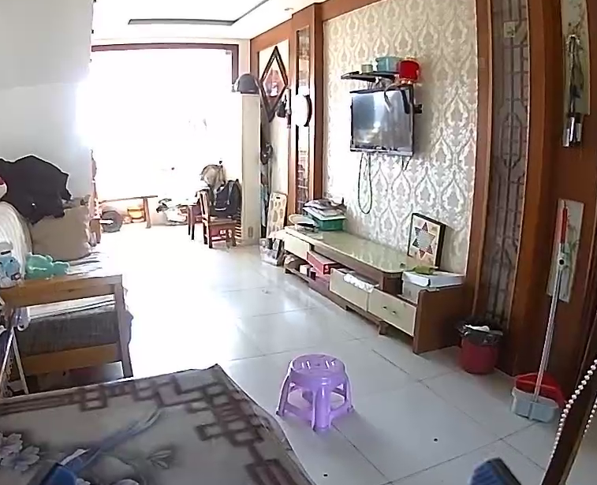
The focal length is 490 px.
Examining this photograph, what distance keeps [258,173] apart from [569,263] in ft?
12.003

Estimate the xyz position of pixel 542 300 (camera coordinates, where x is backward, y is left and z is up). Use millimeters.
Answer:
(-2202, -1220, -245)

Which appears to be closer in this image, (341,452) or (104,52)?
(341,452)

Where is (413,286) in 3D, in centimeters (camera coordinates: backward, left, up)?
(-267.3, -64.7, -23.6)

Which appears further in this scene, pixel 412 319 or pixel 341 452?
pixel 412 319

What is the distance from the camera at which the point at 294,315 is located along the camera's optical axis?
316.2cm

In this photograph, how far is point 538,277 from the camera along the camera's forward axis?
7.204 ft

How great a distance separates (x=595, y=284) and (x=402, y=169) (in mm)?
1595

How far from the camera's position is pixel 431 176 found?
2972mm

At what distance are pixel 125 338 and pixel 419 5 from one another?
2.673 metres

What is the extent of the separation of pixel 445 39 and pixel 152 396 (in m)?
2.749

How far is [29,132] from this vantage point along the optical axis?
321.2 cm

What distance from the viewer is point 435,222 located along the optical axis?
2.941m

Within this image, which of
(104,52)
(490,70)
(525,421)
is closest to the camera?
(525,421)

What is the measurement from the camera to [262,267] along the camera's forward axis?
14.092ft

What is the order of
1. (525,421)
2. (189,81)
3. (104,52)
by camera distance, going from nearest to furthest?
1. (525,421)
2. (104,52)
3. (189,81)

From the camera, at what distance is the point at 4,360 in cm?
147.1

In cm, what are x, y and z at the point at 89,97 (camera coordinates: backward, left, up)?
(-338.4, 156.6, 117.0)

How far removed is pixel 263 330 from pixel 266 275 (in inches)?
45.99

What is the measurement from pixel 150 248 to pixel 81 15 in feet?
8.312

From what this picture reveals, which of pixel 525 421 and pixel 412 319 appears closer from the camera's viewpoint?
pixel 525 421

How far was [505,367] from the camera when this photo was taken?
2.348 m

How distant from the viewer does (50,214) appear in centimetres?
305.6
